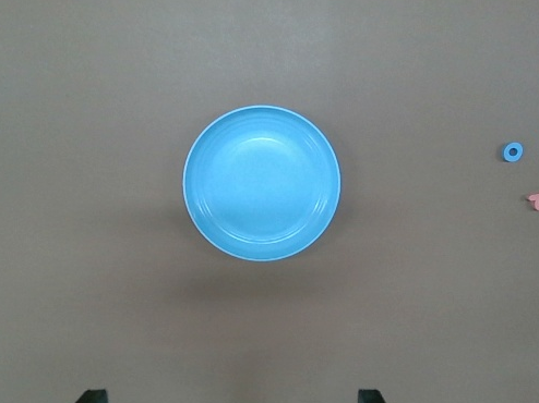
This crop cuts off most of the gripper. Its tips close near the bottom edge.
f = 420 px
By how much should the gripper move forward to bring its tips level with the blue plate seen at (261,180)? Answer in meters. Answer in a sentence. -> The forward offset of the blue plate seen at (261,180) from the gripper's fingertips along the tool axis is 0.392 meters.
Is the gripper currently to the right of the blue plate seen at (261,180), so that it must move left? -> No.
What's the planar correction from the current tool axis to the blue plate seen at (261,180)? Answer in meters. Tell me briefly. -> Go 0.010 meters to the right and 0.104 meters up.
